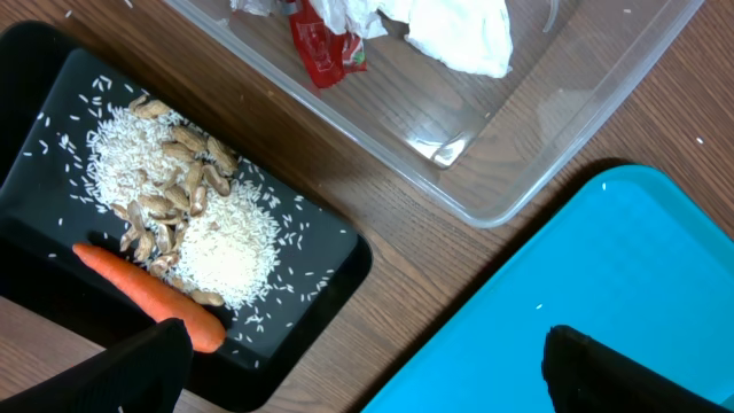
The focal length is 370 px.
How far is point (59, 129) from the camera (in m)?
0.269
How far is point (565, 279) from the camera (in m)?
0.323
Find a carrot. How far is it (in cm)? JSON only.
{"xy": [162, 302], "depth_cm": 29.3}
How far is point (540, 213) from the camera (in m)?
0.308
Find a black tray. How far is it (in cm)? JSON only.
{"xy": [49, 69], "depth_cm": 25.5}
